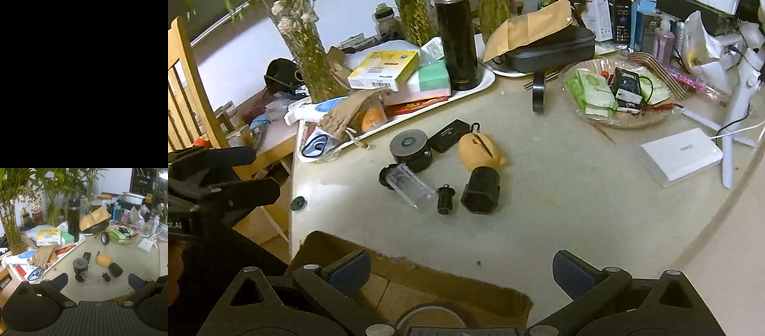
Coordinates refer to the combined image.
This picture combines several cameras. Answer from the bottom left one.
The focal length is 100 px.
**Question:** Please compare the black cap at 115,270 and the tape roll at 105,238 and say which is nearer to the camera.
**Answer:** black cap

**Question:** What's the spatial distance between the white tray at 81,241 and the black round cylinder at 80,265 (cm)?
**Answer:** 21.4

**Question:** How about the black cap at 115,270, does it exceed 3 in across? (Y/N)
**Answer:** N

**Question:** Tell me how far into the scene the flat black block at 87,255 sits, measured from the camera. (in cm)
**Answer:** 45.0

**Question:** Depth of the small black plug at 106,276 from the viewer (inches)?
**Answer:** 14.1

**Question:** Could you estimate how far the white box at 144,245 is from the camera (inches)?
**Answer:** 22.0

